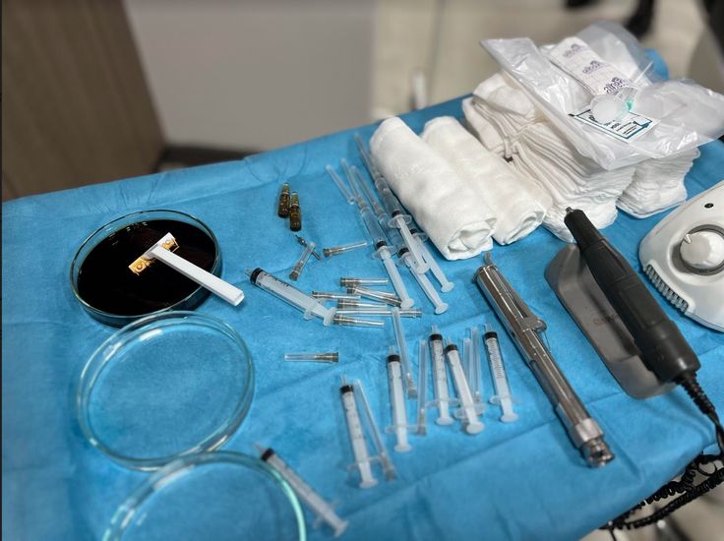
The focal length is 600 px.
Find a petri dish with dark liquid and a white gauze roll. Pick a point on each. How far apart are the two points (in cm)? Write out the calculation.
Petri dish with dark liquid: pixel (154, 281), depth ≈ 37.3 cm
White gauze roll: pixel (432, 191), depth ≈ 39.7 cm
Difference across the image ≈ 18.5 cm
Depth difference = 39.7 - 37.3 = 2.4 cm
Distance = √(difference across the image² + depth difference²) = √(18.5² + 2.4²) = 18.7 cm
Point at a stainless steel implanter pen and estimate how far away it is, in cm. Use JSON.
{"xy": [542, 364], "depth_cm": 34.6}
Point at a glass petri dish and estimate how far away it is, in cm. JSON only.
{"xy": [164, 389], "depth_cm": 34.2}
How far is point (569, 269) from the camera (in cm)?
38.7
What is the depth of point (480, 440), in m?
0.330
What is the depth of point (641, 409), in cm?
33.8
